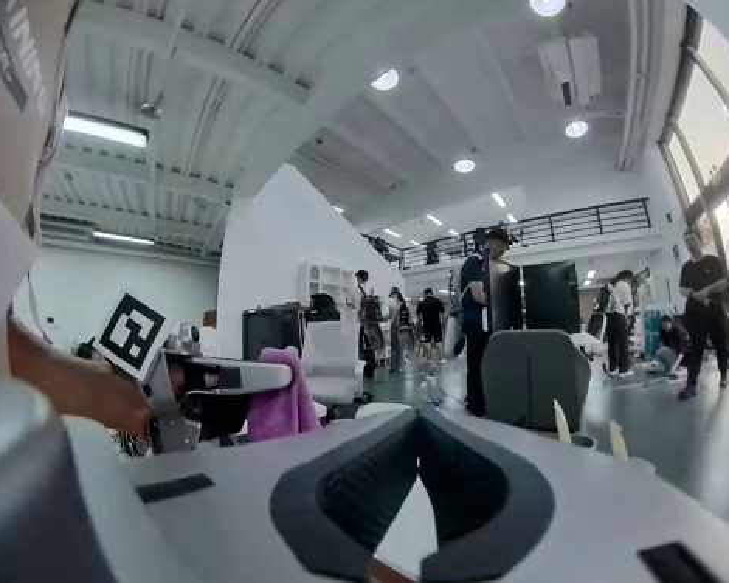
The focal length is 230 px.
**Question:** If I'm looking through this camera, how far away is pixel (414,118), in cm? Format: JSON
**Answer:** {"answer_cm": 506.3}

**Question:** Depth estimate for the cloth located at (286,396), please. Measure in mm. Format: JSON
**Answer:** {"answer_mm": 245}

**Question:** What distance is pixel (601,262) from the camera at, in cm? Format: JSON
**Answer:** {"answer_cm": 383.6}

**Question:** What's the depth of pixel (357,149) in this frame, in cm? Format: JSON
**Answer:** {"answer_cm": 629.7}

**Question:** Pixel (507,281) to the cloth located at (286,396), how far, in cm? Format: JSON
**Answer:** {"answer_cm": 133.2}

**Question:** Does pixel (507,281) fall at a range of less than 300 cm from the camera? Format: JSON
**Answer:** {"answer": true}

